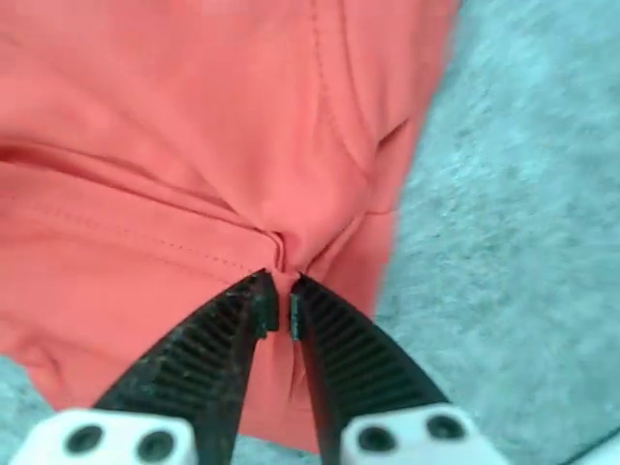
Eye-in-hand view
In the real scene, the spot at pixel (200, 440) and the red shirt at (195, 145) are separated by 79 millimeters, point to point.
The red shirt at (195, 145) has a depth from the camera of 126 millimeters.
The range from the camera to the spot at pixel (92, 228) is 137 millimeters.
